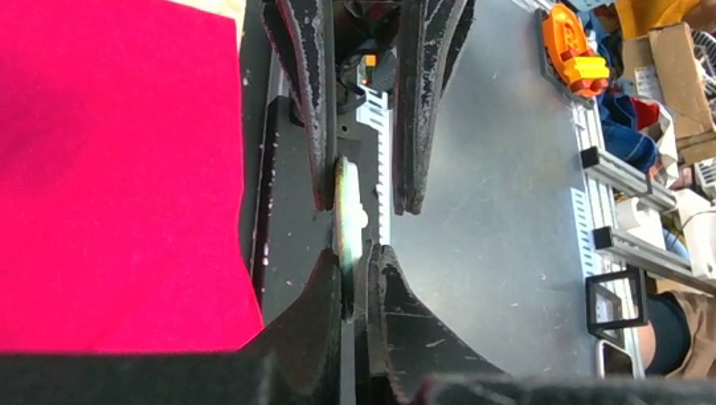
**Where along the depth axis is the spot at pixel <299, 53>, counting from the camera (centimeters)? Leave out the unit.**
14.0

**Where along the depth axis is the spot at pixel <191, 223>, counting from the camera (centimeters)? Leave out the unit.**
40.9

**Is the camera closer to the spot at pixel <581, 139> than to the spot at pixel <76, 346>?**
No.

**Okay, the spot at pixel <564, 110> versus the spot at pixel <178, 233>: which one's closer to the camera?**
spot at pixel <178, 233>

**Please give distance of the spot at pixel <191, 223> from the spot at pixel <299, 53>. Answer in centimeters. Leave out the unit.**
29.3

